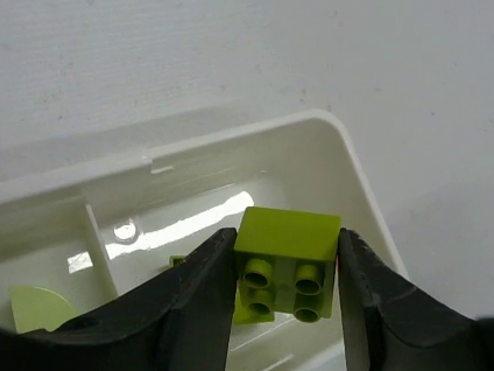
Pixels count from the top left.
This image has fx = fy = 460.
- Is the tray located at (371,201) positioned less than 1 inch from the arm's fingertips?
= No.
